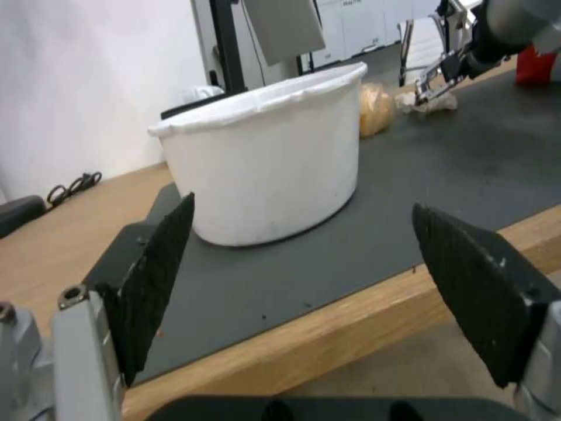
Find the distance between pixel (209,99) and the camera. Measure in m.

0.650

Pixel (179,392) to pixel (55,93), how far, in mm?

760

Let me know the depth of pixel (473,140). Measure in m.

0.346

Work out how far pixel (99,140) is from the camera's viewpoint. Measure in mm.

719

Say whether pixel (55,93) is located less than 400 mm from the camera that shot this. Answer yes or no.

No

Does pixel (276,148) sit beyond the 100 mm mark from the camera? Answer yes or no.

Yes

